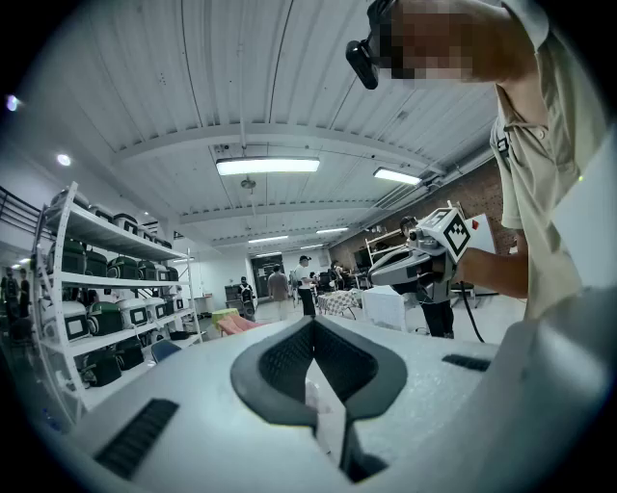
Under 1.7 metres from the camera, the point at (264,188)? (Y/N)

N

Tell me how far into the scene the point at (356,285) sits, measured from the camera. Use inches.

227.5 inches

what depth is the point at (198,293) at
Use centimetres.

440.8 centimetres

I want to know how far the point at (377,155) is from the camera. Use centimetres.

211.8 centimetres

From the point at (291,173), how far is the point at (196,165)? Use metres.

1.456 metres

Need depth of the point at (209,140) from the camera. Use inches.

43.2 inches

